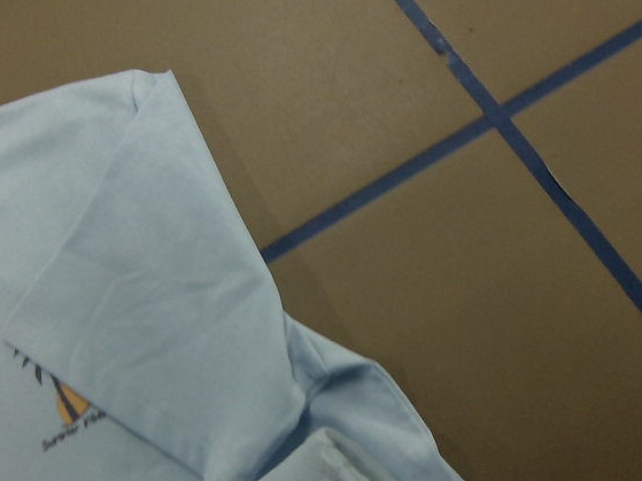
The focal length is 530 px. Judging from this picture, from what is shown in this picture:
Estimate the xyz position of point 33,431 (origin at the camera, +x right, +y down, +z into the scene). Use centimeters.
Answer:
(-16.0, 10.7, 29.5)

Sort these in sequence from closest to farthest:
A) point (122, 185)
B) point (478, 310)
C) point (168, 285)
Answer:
point (478, 310)
point (168, 285)
point (122, 185)

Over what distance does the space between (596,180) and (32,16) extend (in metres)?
0.398

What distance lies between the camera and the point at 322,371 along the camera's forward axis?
0.274 m

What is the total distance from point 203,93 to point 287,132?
65mm

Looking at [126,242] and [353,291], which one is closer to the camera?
[353,291]

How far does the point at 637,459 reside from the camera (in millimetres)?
252

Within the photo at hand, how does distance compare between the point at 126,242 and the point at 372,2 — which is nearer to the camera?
the point at 126,242

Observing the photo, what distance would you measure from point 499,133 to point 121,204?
232 mm

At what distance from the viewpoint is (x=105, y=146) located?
344 mm

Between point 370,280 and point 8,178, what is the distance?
0.248 metres

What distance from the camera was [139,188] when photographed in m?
0.331

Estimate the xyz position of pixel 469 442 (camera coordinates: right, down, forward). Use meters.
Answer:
(0.074, 0.101, 0.264)

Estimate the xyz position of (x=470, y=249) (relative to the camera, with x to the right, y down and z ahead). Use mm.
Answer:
(82, 5, 292)

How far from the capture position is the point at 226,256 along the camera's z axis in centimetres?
30.3

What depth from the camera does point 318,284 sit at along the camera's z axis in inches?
11.74

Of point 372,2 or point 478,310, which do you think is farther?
point 372,2

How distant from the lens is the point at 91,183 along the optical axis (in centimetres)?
33.8

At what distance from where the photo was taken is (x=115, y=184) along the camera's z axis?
0.334 m

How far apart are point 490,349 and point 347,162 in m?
0.133

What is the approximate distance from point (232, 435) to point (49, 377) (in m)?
0.114

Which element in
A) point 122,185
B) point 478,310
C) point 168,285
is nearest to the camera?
point 478,310

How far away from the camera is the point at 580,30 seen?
32.2 centimetres
